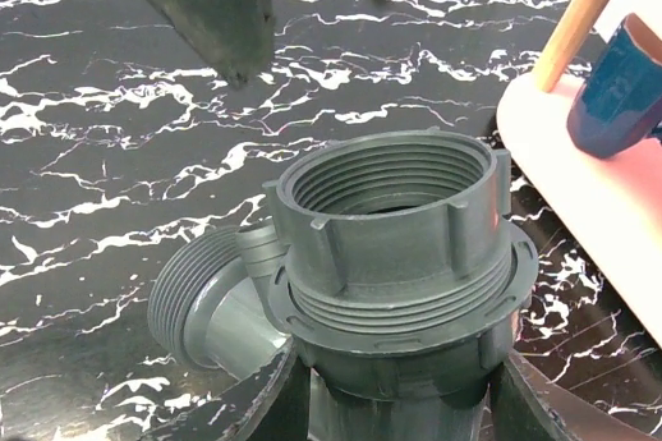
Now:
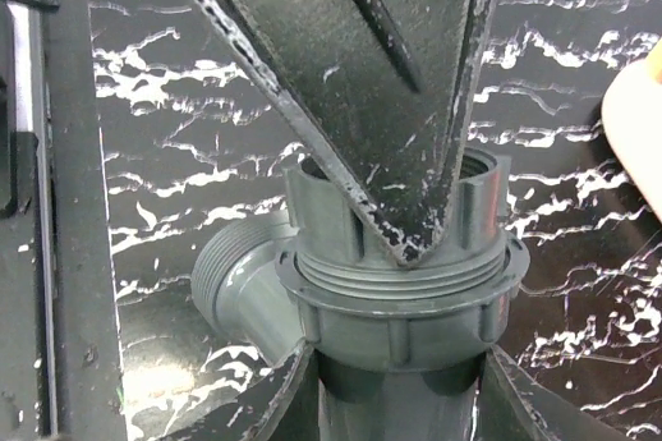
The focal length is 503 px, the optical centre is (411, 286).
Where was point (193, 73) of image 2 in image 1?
[73, 98]
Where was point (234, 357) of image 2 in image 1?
[134, 390]
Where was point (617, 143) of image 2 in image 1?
[515, 150]
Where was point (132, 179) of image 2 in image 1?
[6, 211]
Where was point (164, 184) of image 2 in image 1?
[44, 215]
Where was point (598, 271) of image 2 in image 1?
hidden
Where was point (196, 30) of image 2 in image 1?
[74, 53]
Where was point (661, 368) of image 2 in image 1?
[574, 357]
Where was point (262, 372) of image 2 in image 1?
[168, 402]
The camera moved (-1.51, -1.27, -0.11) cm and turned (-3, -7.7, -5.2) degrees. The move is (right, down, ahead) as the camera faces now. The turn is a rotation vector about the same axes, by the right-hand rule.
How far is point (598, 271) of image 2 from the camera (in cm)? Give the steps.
Same point in image 1: hidden, so can't triangulate
Depth ≈ 41.4 cm
